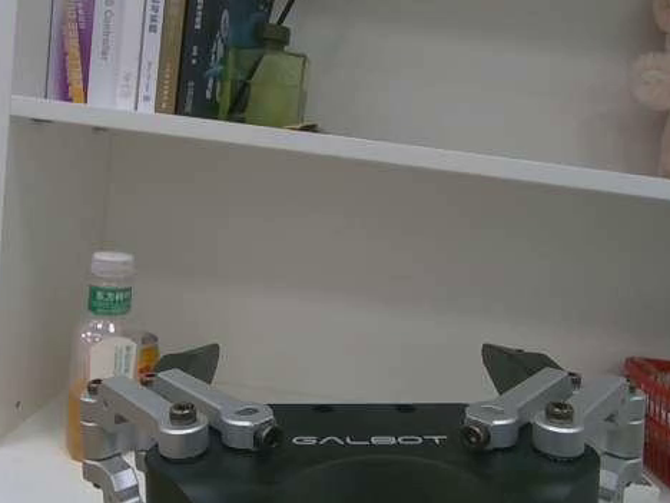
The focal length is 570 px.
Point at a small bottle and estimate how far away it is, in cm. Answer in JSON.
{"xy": [102, 343], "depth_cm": 54.2}
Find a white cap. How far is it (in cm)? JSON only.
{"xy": [109, 264], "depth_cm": 54.7}
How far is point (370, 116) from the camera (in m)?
0.75
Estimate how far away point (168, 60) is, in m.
0.56
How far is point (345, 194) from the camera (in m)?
0.76
